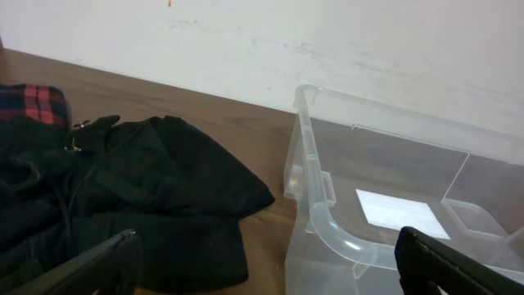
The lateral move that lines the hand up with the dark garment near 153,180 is 0.100 metres left.
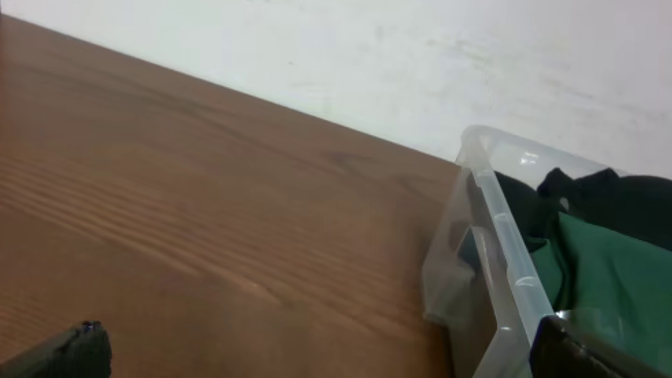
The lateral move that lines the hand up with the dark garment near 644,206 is 0.227 metres right.
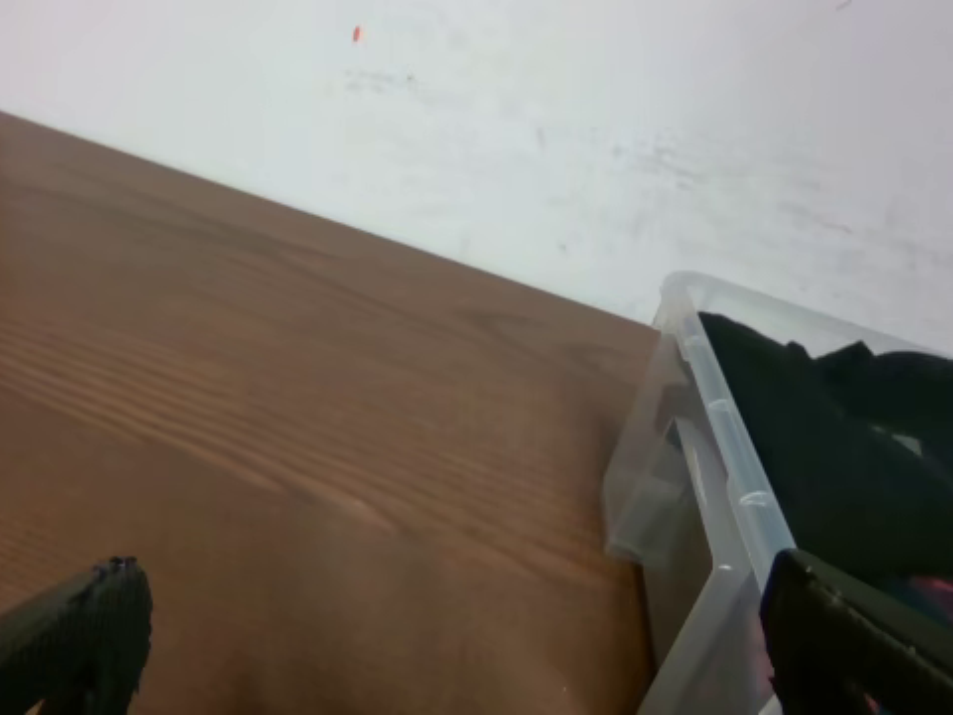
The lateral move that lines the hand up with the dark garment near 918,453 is 0.196 metres right.
